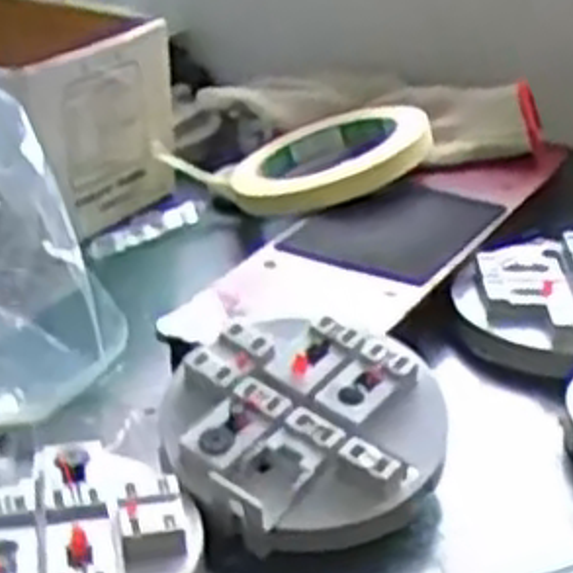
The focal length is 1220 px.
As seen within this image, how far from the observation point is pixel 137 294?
2.031 ft

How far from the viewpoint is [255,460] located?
42.2cm

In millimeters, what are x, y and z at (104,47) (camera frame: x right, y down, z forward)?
(-88, -115, 611)

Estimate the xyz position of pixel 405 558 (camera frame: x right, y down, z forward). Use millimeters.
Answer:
(42, 94, 418)

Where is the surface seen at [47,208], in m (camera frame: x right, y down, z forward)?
(-0.103, -0.033, 0.535)

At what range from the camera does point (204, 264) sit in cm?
64.9

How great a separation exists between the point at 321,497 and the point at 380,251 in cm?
19.3

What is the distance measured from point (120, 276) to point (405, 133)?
0.162m

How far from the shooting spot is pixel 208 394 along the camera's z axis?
1.468ft

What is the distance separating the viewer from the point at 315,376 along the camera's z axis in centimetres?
44.7

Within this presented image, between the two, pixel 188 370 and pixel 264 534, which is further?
pixel 188 370

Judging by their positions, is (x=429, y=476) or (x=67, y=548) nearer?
(x=67, y=548)

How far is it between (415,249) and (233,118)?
186mm

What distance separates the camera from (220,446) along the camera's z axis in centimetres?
42.5

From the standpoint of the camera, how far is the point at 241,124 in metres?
0.715

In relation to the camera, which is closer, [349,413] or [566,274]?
[349,413]

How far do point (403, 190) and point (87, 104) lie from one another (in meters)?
0.167

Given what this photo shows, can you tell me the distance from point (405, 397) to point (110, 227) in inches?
10.16

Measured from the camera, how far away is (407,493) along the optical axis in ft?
1.371

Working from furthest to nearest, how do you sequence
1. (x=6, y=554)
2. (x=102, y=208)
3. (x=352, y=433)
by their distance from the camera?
1. (x=102, y=208)
2. (x=352, y=433)
3. (x=6, y=554)

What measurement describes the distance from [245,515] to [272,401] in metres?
0.047

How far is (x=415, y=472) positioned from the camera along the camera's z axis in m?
0.421

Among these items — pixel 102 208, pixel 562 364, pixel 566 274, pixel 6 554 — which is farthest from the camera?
pixel 102 208
